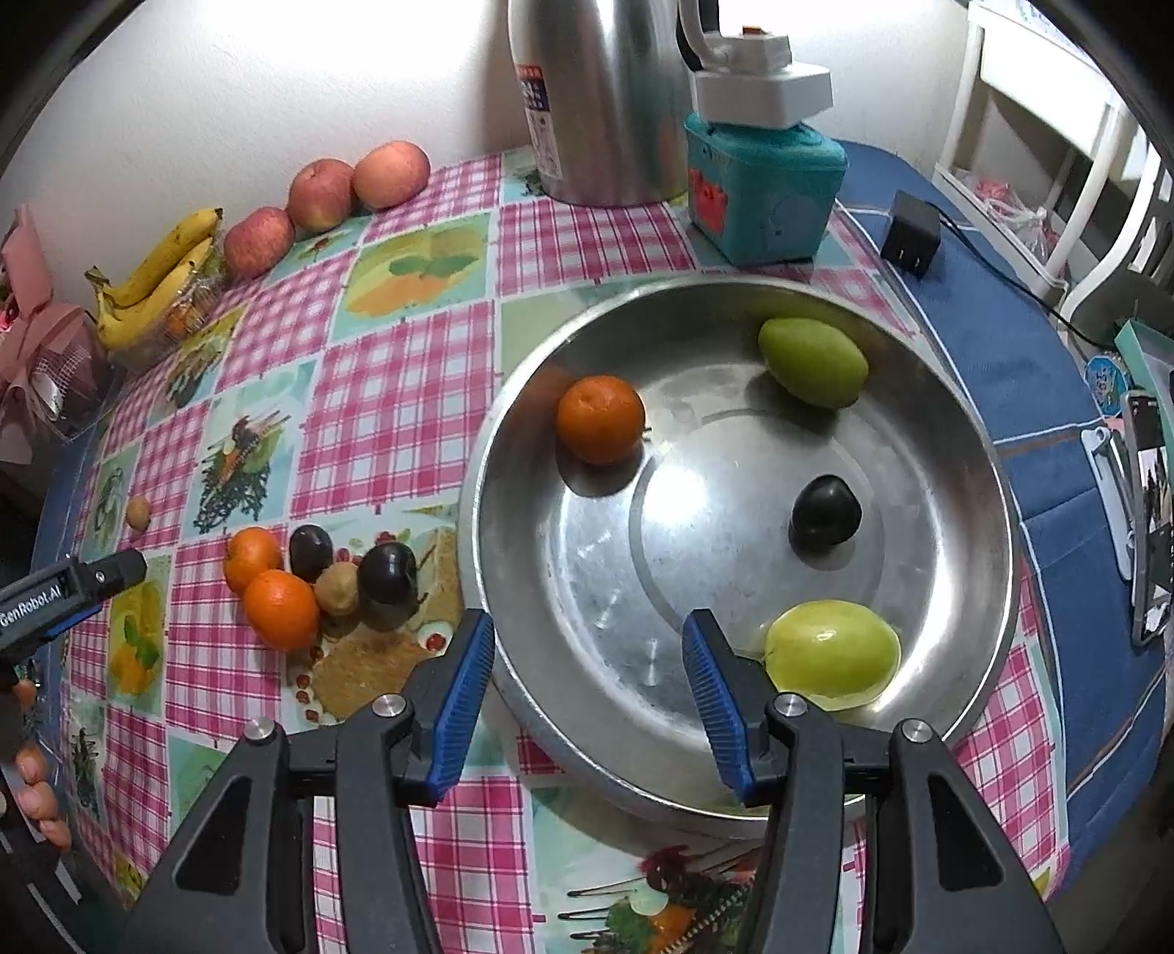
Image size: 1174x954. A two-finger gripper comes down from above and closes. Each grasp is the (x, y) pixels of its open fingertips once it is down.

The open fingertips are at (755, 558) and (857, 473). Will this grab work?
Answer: Yes

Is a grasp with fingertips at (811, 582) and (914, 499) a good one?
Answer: No

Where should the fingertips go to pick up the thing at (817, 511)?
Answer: [[779, 479], [856, 567]]

